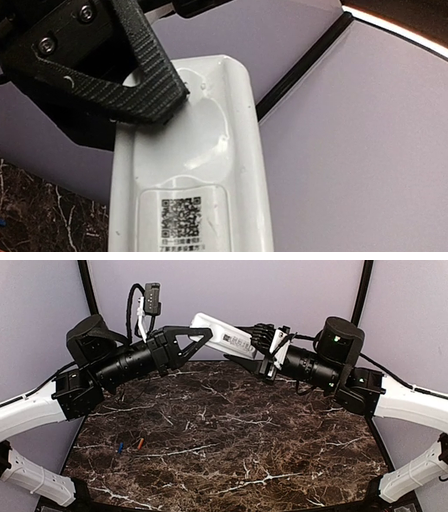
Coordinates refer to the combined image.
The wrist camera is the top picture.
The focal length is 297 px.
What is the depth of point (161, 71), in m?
0.089
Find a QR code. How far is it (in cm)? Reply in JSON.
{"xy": [180, 217], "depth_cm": 7.8}
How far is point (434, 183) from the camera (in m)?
0.470
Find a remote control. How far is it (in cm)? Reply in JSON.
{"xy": [211, 149], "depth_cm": 8.6}
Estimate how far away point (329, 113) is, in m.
0.733
